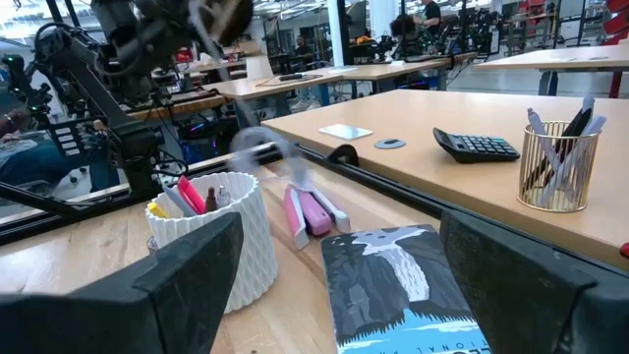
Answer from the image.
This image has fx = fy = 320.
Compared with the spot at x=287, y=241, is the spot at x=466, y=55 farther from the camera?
yes

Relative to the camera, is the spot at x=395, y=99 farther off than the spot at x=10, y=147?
no

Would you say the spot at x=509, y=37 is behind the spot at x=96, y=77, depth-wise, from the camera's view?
yes

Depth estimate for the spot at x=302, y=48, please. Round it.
4.3m.

